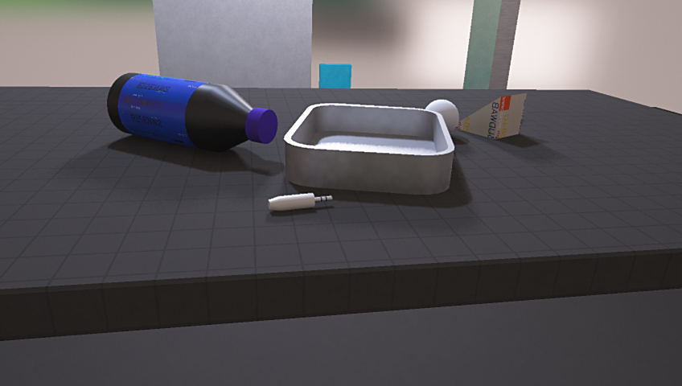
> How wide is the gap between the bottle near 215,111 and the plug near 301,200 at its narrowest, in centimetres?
9.7
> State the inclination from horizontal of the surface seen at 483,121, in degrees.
90
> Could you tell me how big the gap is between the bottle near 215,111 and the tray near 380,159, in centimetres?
1.6
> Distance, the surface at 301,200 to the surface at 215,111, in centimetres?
13.9
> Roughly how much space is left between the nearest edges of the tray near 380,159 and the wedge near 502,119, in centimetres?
6.6
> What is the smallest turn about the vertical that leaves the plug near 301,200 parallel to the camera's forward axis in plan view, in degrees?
69
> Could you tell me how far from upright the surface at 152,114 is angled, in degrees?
5
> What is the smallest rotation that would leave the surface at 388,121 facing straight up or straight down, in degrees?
90
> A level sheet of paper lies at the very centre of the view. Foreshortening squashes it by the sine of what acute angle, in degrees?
22
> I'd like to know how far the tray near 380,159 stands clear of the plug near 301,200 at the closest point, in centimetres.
3.0
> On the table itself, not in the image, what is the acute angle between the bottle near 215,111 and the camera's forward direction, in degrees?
64
